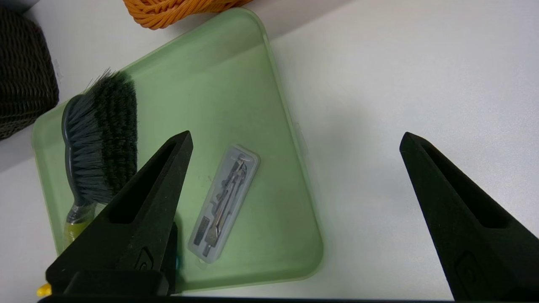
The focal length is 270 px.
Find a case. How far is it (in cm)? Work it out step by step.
Position in the image: (222, 202)
Endpoints: (199, 258), (246, 149)
Span in the image = √((246 − 199)² + (258 − 149)²) = 119 px
Physical span ≈ 12.6 cm
Distance = focal length × physical span ÷ span in the image = 270 × 12.6 ÷ 119 = 28.6 cm
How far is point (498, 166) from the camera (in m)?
0.203
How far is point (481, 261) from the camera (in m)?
0.064
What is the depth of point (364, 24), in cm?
23.5
